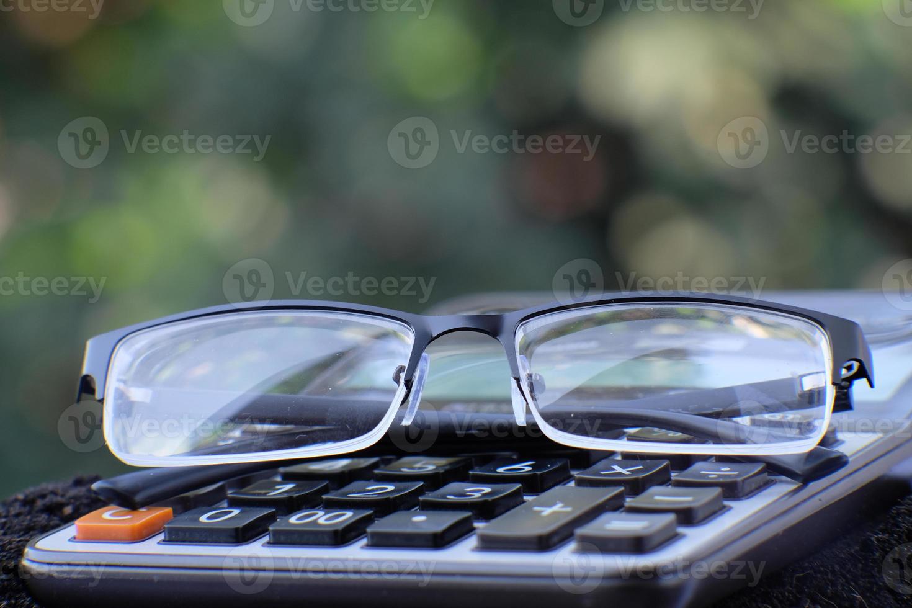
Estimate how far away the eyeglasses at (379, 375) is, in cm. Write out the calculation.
Edges: (79, 385), (872, 370)
True size ≈ 13.2 cm
Size in pixels = √((872 − 79)² + (385 − 370)²) = 793 px
Focal length ≈ 6070 px
Depth = focal length × true size ÷ size in pixels = 6070 × 13.2 ÷ 793 = 101.0 cm
